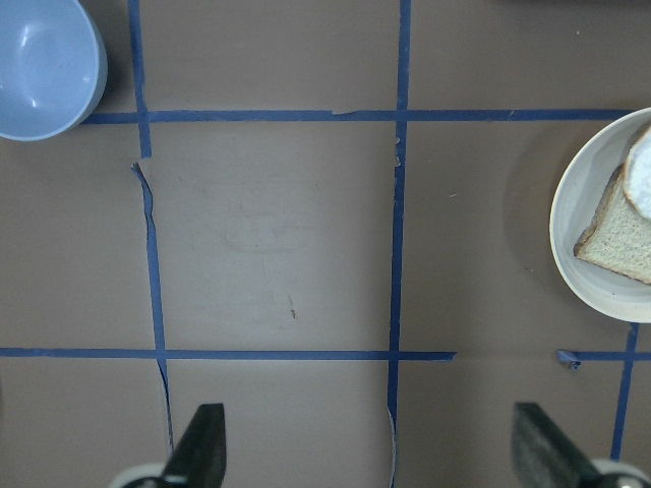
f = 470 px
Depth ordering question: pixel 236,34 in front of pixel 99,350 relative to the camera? Yes
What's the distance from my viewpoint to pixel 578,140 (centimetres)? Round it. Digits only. 44
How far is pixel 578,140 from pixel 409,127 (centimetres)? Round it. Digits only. 16
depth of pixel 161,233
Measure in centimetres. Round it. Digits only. 46
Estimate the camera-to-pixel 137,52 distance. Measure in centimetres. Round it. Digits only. 43
